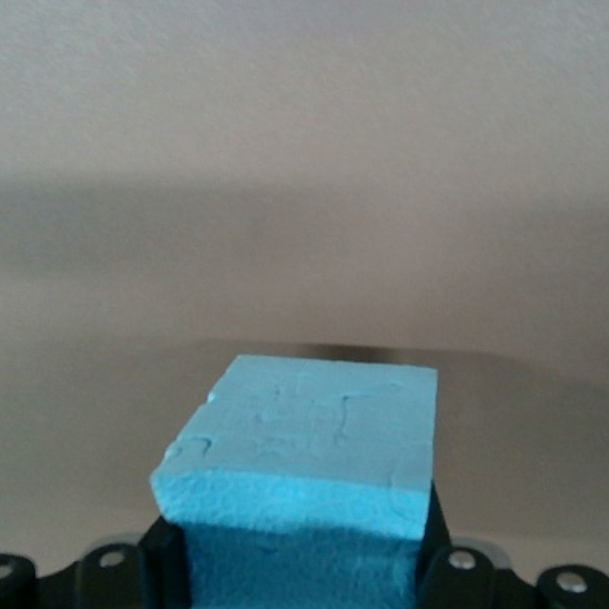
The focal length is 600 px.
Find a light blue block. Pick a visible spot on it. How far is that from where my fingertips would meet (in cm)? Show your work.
Where the fingertips would meet: at (309, 525), depth ≈ 16.4 cm
Light blue block: at (292, 479), depth ≈ 11.3 cm
Forward = object depth − fingertip depth = 11.3 − 16.4 = -5.1 cm
Right of the fingertips ≈ 0.0 cm
Down from the fingertips ≈ -2.8 cm
Total distance = √(forward² + right² + down²) = √((-5.1)² + 0.0² + (-2.8)²) = 5.8 cm
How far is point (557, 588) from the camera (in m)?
0.10
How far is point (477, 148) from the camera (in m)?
0.18
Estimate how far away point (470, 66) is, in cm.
17.0
